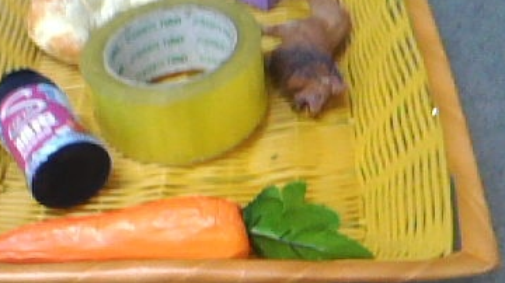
Which side of the tape would I tap, left or right as seen in the image, to move it farther from the green leaf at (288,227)?
[A] left [B] right
B
Dragging a cursor across the photo from the right edge to the left edge, which would it pass first, the tape or the green leaf?
[A] the tape [B] the green leaf
B
Sweeping your gaze down the frame from its upper edge, which would you notice first, the green leaf or the tape?
[A] the green leaf [B] the tape
B
